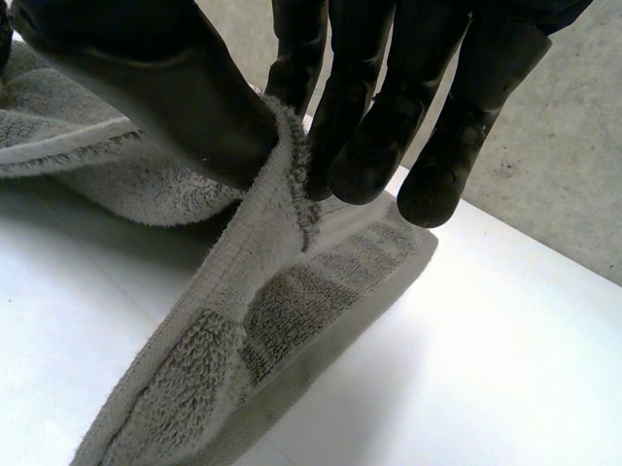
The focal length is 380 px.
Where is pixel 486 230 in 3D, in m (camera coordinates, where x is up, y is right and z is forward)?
(-0.001, 0.253, 0.539)

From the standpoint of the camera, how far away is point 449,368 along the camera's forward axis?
27.3cm

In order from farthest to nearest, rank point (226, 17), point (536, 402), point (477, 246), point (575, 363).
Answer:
1. point (226, 17)
2. point (477, 246)
3. point (575, 363)
4. point (536, 402)

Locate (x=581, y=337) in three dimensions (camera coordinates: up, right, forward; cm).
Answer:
(-10.8, 27.4, 37.9)

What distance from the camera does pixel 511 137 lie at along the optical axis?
1.840 feet

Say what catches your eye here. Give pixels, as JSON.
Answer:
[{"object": "hem", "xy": [282, 165]}]

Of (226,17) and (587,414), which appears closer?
(587,414)

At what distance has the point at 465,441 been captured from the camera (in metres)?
0.22

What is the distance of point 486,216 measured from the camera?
23.23 inches

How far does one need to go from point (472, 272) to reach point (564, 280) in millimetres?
160

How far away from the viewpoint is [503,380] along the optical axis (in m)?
0.28

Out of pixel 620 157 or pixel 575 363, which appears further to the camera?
pixel 620 157

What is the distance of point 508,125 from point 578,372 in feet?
1.21

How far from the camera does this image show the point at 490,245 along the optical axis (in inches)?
19.66

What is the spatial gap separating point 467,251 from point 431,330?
19.0 centimetres

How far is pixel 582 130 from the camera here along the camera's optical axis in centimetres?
51.2

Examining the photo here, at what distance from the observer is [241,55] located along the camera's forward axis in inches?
31.73

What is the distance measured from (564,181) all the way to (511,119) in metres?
0.11
